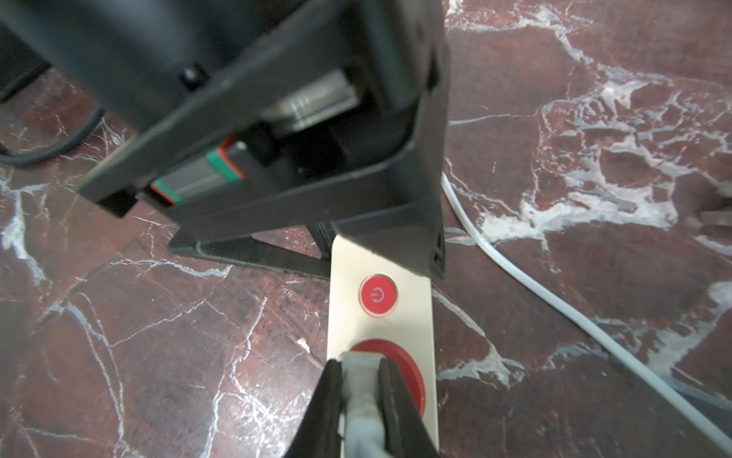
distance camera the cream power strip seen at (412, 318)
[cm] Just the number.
11.0
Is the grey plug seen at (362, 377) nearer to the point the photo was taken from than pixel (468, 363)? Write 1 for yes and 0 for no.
1
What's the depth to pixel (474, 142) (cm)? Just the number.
15.8
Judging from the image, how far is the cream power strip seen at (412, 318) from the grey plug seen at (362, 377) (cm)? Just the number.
3.6
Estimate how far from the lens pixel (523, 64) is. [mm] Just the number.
164
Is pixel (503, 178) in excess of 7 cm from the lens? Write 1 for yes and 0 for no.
1
